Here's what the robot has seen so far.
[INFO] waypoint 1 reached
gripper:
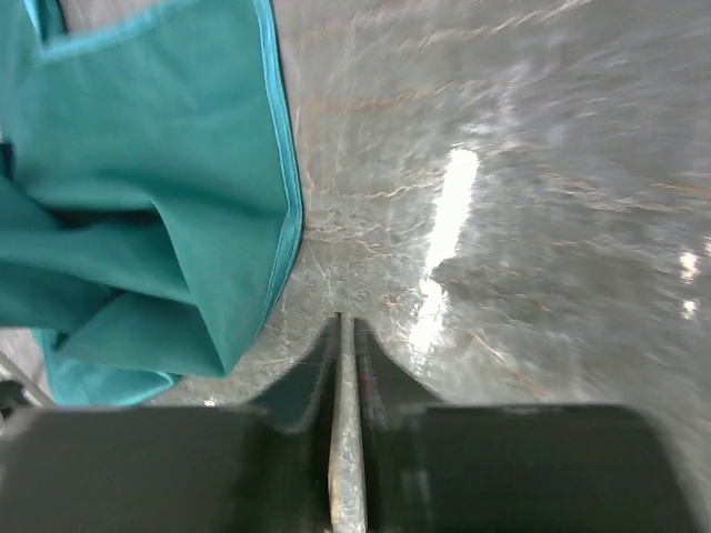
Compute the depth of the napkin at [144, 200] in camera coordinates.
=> roughly 227 mm
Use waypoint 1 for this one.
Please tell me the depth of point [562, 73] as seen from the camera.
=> roughly 135 mm
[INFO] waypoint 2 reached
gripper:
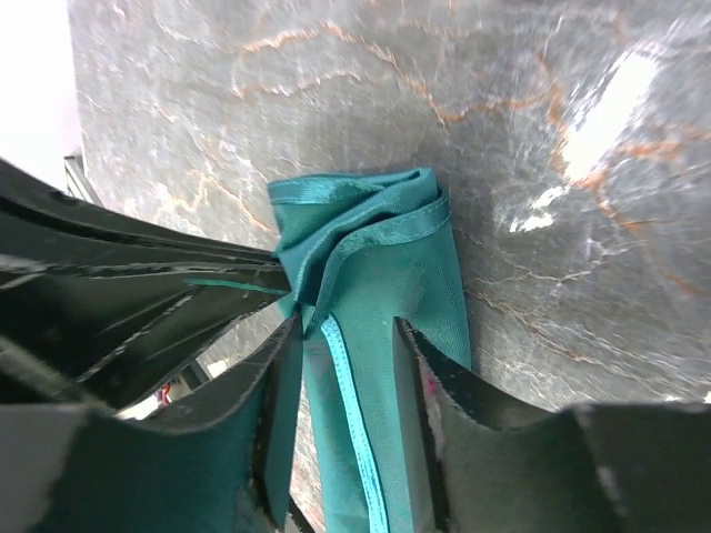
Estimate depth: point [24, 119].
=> roughly 506 mm
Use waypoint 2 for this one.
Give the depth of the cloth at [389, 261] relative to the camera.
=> roughly 152 mm
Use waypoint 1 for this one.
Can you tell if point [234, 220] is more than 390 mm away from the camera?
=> no
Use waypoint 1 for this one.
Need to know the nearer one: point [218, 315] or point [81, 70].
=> point [218, 315]
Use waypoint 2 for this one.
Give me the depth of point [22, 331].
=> roughly 124 mm
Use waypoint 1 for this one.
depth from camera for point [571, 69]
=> roughly 133 mm
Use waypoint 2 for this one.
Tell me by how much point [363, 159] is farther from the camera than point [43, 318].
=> roughly 47 mm
